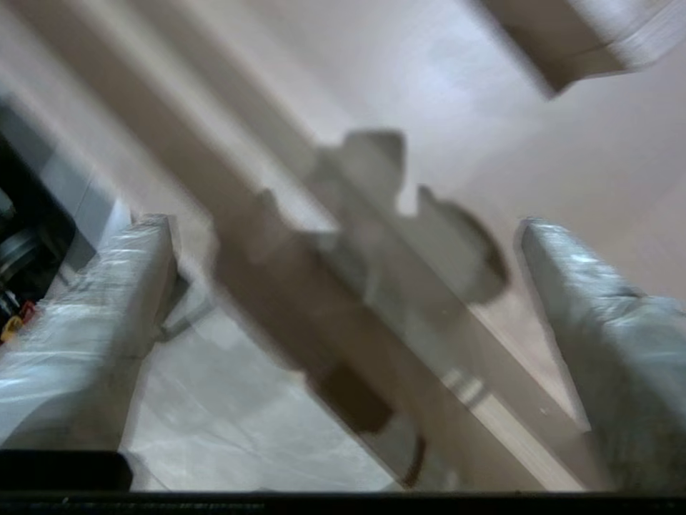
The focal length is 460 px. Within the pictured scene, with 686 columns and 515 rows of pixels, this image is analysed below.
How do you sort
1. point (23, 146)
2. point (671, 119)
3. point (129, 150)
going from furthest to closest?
point (23, 146) → point (671, 119) → point (129, 150)

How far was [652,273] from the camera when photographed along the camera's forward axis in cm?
37.0

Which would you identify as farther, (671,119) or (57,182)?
(57,182)

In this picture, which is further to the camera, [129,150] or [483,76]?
[483,76]

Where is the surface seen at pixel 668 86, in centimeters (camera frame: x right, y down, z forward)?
(22.6, -11.9, 33.4)

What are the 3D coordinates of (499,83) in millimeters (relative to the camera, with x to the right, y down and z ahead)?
(116, -130, 351)

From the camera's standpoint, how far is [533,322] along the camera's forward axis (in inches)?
15.08

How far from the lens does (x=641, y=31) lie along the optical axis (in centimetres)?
23.2

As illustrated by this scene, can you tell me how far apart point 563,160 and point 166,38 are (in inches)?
12.23

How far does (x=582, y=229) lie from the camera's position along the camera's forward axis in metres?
0.369

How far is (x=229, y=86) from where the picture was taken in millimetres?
358

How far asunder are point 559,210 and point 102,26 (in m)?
0.350

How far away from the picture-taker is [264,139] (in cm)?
34.5

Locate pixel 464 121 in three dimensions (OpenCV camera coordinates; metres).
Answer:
(0.093, -0.105, 0.363)

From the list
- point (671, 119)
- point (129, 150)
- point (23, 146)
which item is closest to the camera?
point (129, 150)

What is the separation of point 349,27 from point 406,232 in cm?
16.6

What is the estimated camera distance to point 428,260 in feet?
1.268

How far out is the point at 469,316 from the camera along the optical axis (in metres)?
0.382

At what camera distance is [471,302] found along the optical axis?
1.285 feet

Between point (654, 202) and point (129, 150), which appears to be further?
point (654, 202)

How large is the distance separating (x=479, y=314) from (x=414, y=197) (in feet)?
0.366

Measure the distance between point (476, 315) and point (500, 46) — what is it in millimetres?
208

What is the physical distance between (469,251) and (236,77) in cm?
23.9
